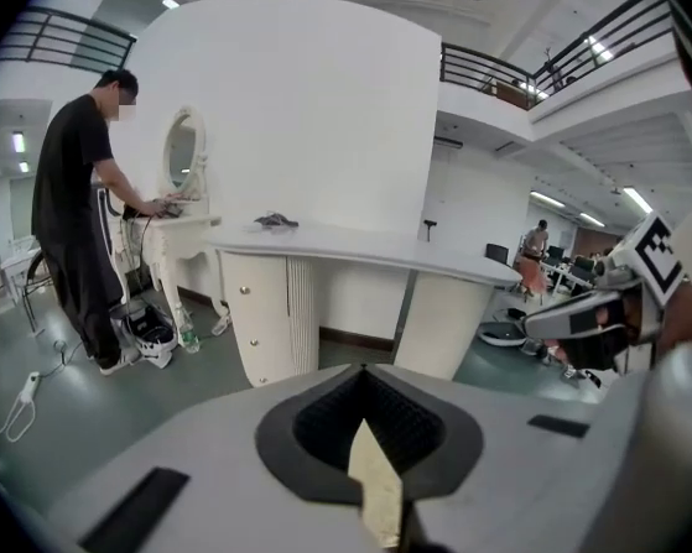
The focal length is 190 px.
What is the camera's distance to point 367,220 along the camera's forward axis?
95.4 cm

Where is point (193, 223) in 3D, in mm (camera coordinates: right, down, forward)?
(-914, -307, 935)

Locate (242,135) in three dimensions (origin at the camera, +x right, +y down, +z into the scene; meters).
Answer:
(-0.654, -0.852, 0.903)

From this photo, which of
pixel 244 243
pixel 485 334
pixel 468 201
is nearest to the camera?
pixel 244 243

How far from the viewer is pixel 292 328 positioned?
0.688m

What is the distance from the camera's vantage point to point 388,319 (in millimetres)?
1121

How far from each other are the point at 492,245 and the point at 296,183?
155.06 inches

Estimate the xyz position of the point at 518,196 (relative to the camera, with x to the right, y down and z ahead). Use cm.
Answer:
(349.6, -164.9, 271.4)

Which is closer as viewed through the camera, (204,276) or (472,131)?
(204,276)

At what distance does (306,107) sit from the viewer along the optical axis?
0.795 m

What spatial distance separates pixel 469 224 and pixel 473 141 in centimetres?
165.7

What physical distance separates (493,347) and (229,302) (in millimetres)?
1823

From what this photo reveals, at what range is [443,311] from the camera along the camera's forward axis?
0.593 m

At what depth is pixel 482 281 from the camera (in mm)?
433

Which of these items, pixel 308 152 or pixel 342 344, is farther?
pixel 342 344

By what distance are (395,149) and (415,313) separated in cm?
79.9

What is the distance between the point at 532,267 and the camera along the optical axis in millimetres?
2556

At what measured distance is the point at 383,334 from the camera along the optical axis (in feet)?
3.838

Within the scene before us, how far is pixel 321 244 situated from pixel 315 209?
0.537m

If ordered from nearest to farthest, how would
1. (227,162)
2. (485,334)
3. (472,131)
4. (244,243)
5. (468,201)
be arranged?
1. (244,243)
2. (227,162)
3. (485,334)
4. (472,131)
5. (468,201)

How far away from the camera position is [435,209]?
325.2 cm

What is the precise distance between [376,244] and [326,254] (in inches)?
8.32
